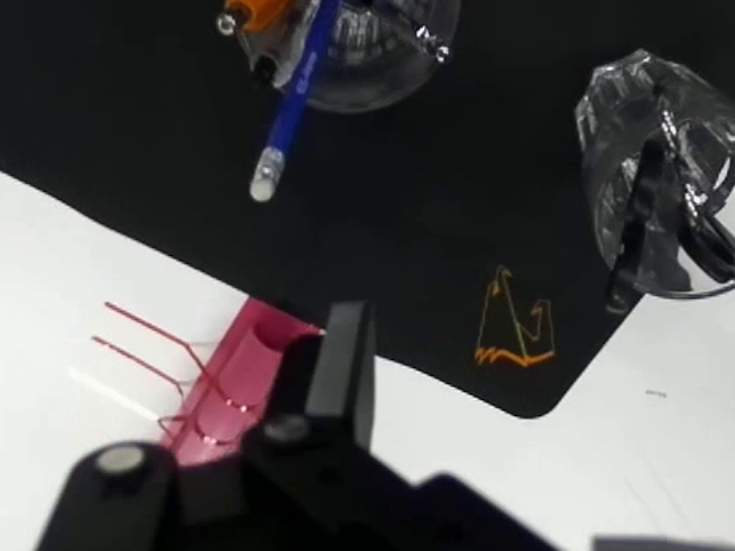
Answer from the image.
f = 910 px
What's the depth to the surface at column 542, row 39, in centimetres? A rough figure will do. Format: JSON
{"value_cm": 43}
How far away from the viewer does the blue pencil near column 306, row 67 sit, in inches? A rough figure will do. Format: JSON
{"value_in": 12}
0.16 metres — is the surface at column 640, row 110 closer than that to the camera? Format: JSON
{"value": false}
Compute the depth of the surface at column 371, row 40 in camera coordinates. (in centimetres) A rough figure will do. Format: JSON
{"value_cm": 37}
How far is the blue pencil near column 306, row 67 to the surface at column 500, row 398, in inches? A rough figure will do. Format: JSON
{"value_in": 11}
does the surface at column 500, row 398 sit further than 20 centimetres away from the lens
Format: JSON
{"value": true}
